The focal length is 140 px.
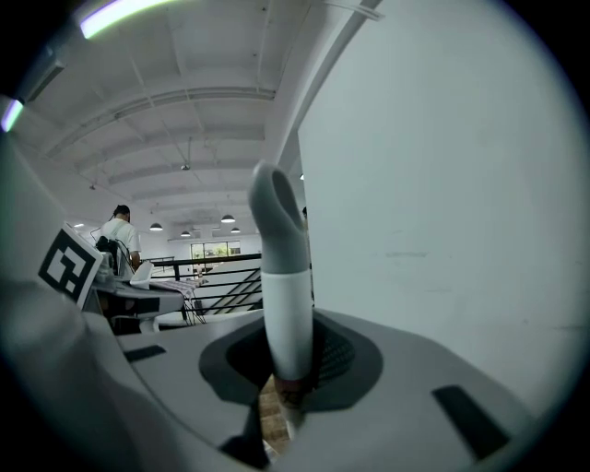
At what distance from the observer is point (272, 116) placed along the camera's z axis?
183.8cm

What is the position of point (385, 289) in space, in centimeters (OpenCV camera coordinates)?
(32.3, 18.9, 43.5)

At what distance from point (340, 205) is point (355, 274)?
33.9cm

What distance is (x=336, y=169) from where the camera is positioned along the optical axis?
2.184ft

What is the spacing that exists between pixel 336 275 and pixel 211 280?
6.450 ft

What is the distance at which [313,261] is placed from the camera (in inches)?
38.78

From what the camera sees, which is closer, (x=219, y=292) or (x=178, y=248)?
(x=219, y=292)

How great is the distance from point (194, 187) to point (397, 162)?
6.222 metres

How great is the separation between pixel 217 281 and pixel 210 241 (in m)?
5.072

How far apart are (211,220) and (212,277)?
5.293 m

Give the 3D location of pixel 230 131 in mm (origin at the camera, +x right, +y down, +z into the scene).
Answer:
(-1431, -2273, 2408)

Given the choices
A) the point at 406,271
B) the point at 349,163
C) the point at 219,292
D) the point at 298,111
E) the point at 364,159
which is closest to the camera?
the point at 406,271

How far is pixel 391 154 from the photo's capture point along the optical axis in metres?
0.367

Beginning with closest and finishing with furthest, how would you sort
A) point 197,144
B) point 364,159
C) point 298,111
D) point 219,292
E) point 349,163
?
point 364,159, point 349,163, point 298,111, point 219,292, point 197,144

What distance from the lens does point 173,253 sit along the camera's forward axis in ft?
19.074

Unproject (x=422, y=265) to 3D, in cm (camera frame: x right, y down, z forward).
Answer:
(35.8, 8.3, 31.0)

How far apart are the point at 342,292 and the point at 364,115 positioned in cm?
83.0

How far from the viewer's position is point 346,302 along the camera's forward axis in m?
0.657

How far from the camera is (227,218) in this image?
4919 millimetres

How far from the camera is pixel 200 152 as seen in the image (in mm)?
2903

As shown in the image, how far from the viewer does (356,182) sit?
544 mm

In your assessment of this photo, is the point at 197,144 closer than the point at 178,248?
Yes

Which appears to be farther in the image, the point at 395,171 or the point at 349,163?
the point at 349,163
